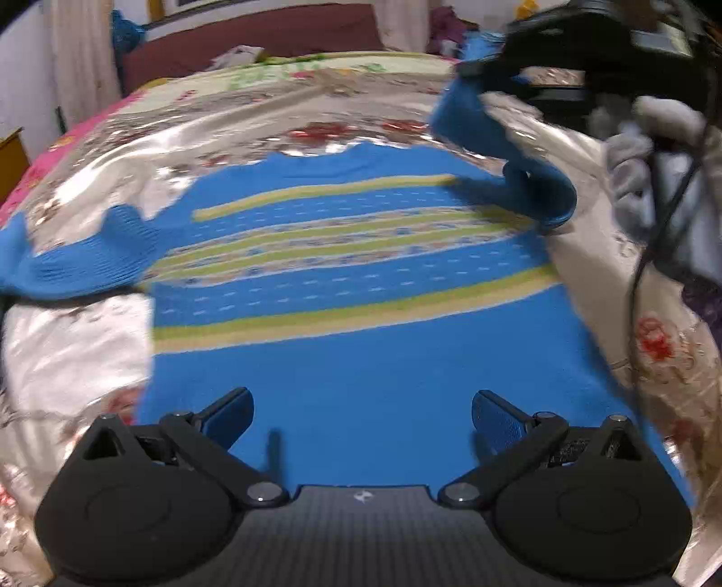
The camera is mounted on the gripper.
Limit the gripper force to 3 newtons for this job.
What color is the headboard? Dark red.
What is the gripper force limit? The gripper force limit is 3 newtons.
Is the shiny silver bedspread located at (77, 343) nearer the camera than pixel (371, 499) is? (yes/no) no
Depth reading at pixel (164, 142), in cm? The camera is 45.8 cm from pixel (164, 142).
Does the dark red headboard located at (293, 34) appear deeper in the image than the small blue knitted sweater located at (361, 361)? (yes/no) yes
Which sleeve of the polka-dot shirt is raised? The garment is a striped knit sweater rather than a polka-dot shirt, and its sleeve on the right side of the photo is raised.
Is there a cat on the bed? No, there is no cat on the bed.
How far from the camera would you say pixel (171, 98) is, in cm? Around 76.4 cm.
